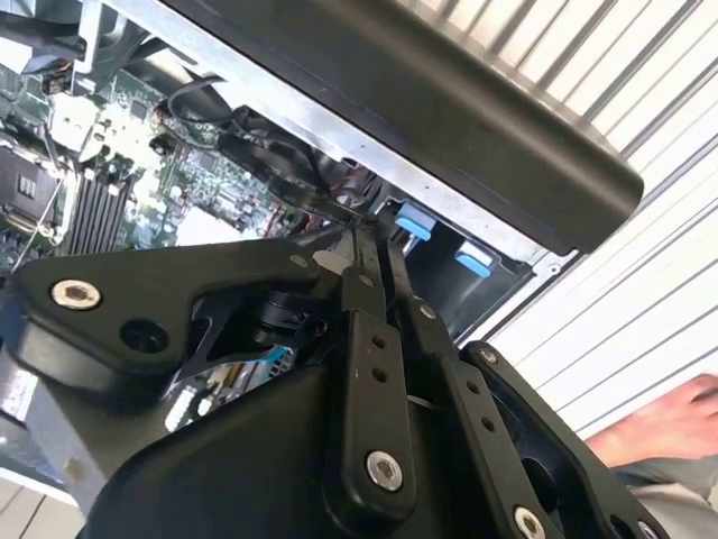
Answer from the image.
Next, the distance between the surface at <447, 337> and the surface at <73, 128>. In centimeters, please. Return JSON.
Answer:
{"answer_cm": 35.9}
Find which of the surface at <312, 255> and the surface at <503, 177> lies farther from the camera. Return JSON.
Answer:
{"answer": "surface at <503, 177>"}
Measure the surface at <204, 108> to the surface at <38, 327>, straight line. In centimeters, please. Return JSON.
Answer:
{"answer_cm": 29.7}
The surface at <516, 171> — depth in centimeters? Return JSON.
Answer:
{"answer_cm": 15.7}
how far between the surface at <312, 255> and the surface at <503, 177>
In centimeters, please. Return JSON.
Answer:
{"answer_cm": 8.0}
What is the distance between the camera and the surface at <38, 327> in centimeters? Return JSON.
Answer:
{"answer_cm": 6.3}
